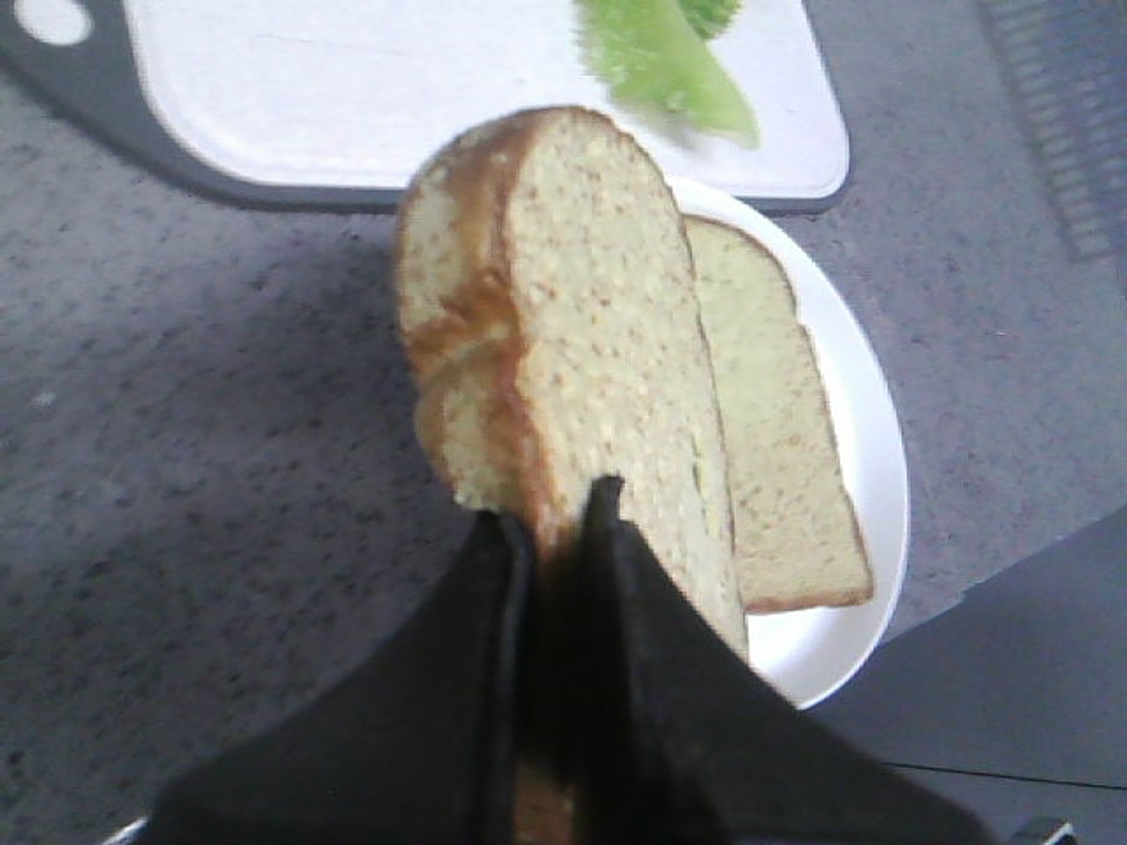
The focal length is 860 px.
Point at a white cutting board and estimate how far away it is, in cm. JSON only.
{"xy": [284, 92], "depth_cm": 25.1}
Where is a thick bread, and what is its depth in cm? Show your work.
Location: (800, 550)
Opposite edges: (756, 243), (809, 605)
Apparent span = sqrt((809 - 756)^2 + (605 - 243)^2) = 366 px
True span: about 13.2 cm
Distance from the camera = focal length * true span / apparent span = 860 * 13.2 / 366 = 31.0 cm
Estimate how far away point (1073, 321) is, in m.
0.503
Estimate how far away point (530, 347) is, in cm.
11.7
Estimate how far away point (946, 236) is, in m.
0.449
